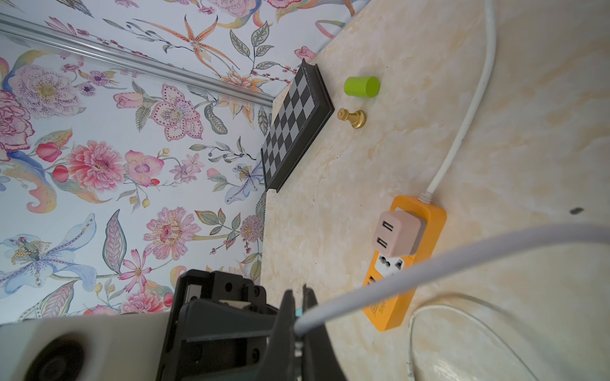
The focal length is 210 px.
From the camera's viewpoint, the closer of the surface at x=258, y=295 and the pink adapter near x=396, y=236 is the surface at x=258, y=295.
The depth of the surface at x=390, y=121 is 31.5 centimeters.
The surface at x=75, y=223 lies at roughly 55.6 centimeters from the camera.
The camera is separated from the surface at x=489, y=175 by 20.8 centimeters.
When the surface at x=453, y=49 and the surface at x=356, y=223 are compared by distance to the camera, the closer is the surface at x=453, y=49.
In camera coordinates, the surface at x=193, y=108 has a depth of 70.8 centimeters.
